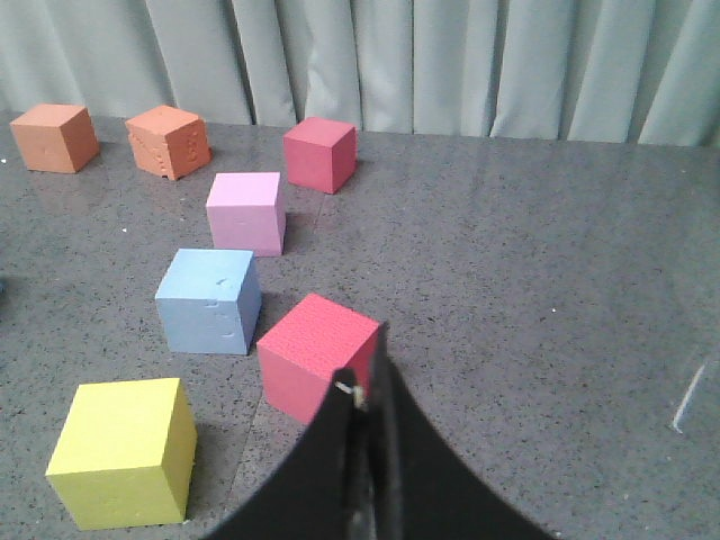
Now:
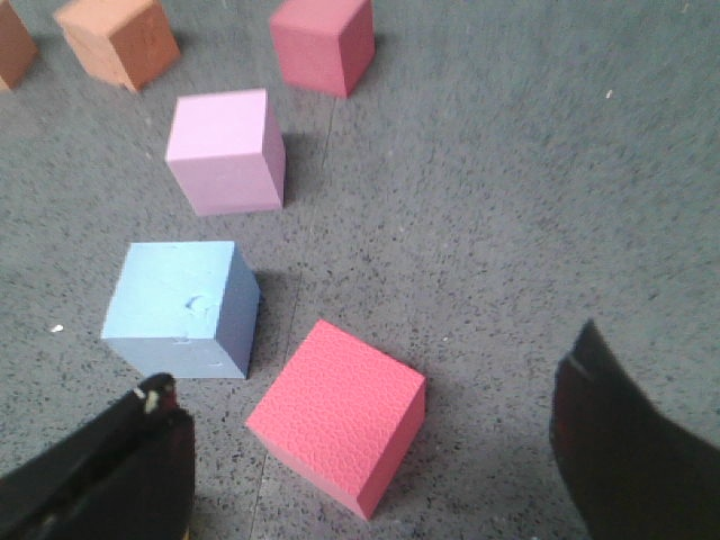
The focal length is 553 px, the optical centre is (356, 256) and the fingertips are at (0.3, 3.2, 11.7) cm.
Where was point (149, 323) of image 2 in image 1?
[189, 291]
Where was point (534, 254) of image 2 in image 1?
[462, 291]
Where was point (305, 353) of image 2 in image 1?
[300, 309]
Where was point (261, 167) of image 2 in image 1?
[272, 217]
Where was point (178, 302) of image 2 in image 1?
[212, 281]
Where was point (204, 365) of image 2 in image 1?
[220, 335]
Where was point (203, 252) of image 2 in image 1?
[230, 255]
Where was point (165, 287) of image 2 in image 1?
[203, 272]
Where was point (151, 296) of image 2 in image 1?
[192, 277]
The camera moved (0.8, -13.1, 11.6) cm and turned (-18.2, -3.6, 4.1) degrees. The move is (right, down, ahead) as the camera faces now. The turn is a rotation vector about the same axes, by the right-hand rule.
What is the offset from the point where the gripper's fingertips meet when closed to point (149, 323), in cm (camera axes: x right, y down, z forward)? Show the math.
Same point in image 1: (189, 291)
Lens distortion: small
With the camera's turn undone = (189, 291) rotated by (18.2, 3.6, -4.1) degrees = (219, 124)
Parallax in y = 124 − 323 = -199 px
Pixels from centre = 124 − 256 = -132 px
Depth = (focal length × move down − pixels from centre × move ahead) / parallax = (553 × (-13.1) − (-132) × 11.6) / (-199) = (-7244.3 − (-1531.2)) / (-199) = -5713.1 / (-199) = 28.7 cm
Right of the camera = (x − centre x) × depth / focal length = (149 − 356) × 28.7 / 553 = -10.7 cm
Down from the camera = (y − centre y) × depth / focal length = (323 − 256) × 28.7 / 553 = 3.5 cm
From the fingertips = (right, down, depth) − fingertips = (-10.7, 3.5, 28.7) − (0.3, 3.2, 11.7) = (-11.0, 0.3, 17.0) cm
Between the fingers? no
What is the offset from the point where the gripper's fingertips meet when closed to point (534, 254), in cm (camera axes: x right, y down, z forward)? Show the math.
Same point in image 1: (462, 291)
Lens distortion: small
With the camera's turn undone = (462, 291) rotated by (18.2, 3.6, -4.1) degrees = (499, 102)
Parallax in y = 102 − 254 = -152 px
Pixels from centre = 102 − 256 = -154 px
Depth = (focal length × move down − pixels from centre × move ahead) / parallax = (553 × (-13.1) − (-154) × 11.6) / (-152) = (-7244.3 − (-1786.4)) / (-152) = -5457.9 / (-152) = 35.9 cm
Right of the camera = (x − centre x) × depth / focal length = (534 − 356) × 35.9 / 553 = 11.6 cm
Down from the camera = (y − centre y) × depth / focal length = (254 − 256) × 35.9 / 553 = -0.1 cm
From the fingertips = (right, down, depth) − fingertips = (11.6, -0.1, 35.9) − (0.3, 3.2, 11.7) = (11.3, -3.3, 24.2) cm
Between the fingers? no
